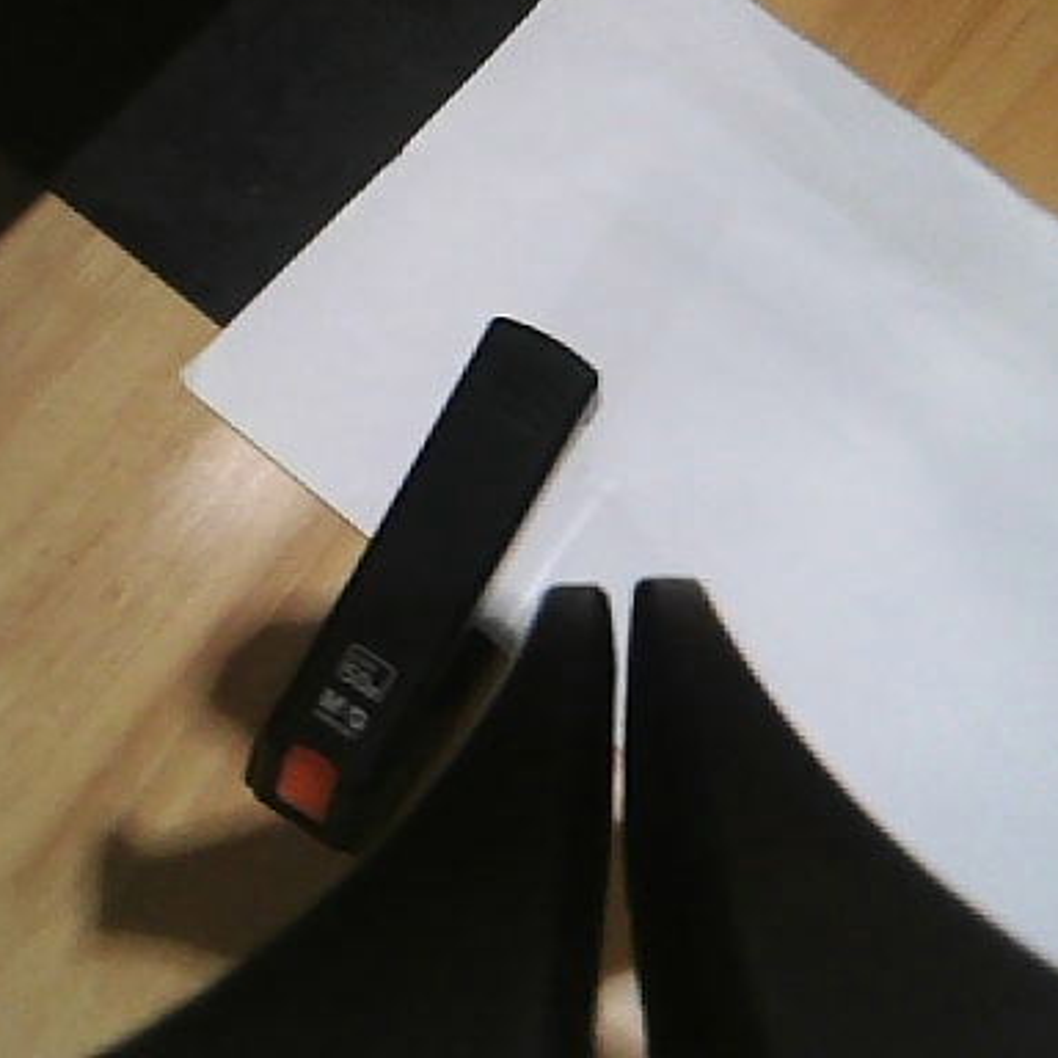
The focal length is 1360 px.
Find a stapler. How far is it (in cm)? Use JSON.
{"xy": [425, 588], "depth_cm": 34.0}
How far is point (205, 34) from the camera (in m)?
0.455
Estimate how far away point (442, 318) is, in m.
0.426
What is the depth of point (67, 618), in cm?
40.5
